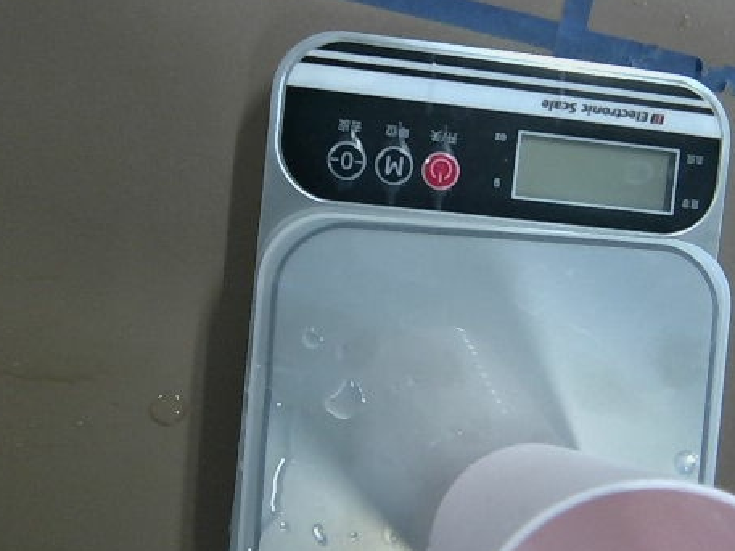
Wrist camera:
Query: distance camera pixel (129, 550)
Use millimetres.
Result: 244mm
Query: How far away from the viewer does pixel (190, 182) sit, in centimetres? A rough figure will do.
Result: 24cm
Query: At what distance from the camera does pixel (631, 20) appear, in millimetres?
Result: 248mm
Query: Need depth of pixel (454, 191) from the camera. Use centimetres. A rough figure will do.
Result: 23cm
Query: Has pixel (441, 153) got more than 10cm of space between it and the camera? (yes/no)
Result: yes
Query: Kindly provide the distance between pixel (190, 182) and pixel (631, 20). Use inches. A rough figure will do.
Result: 6in
